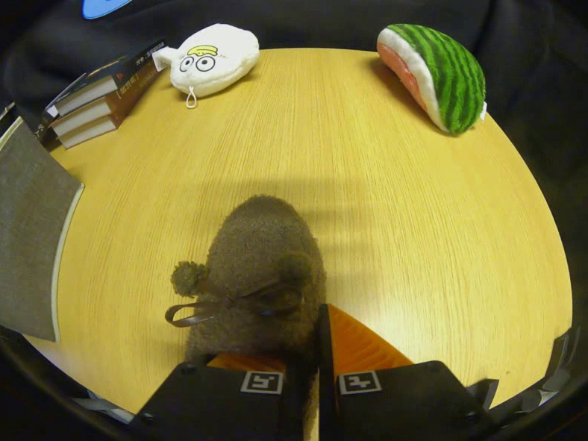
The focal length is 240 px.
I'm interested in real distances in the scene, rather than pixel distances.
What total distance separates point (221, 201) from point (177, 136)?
161mm

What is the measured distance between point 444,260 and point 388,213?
0.07 m

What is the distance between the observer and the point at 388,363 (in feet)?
0.25

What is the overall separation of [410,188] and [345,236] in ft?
0.32

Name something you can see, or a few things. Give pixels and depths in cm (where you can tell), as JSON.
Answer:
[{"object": "grey storage box", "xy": [17, 247]}, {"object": "fuzzy brown shoe", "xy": [263, 269], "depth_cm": 13.6}, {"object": "watermelon plush", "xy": [439, 75], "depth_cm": 21.9}, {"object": "white plush toy", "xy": [215, 59], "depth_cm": 28.7}, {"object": "wooden table", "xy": [398, 232], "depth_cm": 21.2}]

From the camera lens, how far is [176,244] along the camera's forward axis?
22.2 centimetres

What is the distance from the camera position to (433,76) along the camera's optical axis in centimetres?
22.4

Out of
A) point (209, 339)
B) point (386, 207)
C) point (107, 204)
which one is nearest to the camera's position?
point (209, 339)

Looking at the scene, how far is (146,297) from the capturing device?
19.5cm

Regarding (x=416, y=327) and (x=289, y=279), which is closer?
(x=289, y=279)

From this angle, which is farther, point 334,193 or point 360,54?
point 360,54

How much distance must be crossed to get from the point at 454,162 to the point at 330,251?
0.21 m

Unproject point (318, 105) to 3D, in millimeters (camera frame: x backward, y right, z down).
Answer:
(-317, 33, -191)

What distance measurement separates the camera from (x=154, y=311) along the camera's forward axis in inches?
7.40

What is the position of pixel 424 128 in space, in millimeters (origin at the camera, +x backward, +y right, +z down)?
(-285, 181, -148)

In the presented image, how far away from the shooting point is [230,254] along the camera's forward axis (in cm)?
14.7

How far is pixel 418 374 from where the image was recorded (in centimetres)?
6.0

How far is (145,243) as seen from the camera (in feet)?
0.73
